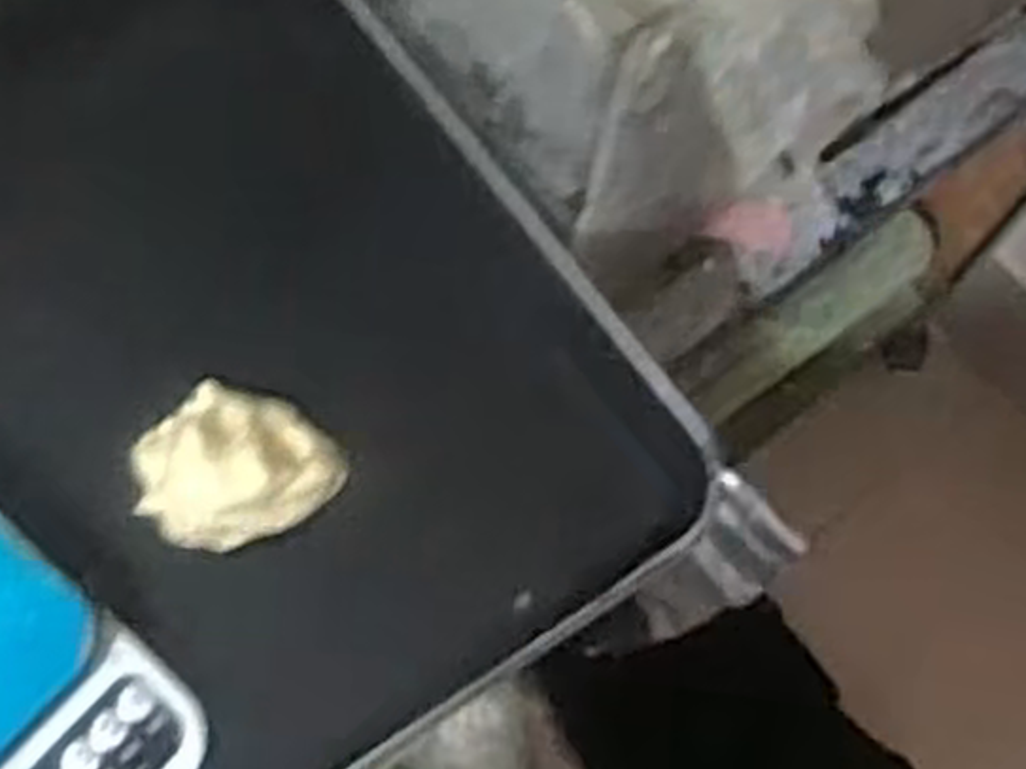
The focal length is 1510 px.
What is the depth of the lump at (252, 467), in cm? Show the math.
Edge pixels: (128, 467), (350, 467)
Real size ~ 8.9 cm
Size in pixels = 350 - 128 = 222 px
Distance from the camera = focal length * real size / size in pixels = 1510 * 8.9 / 222 = 60.5 cm
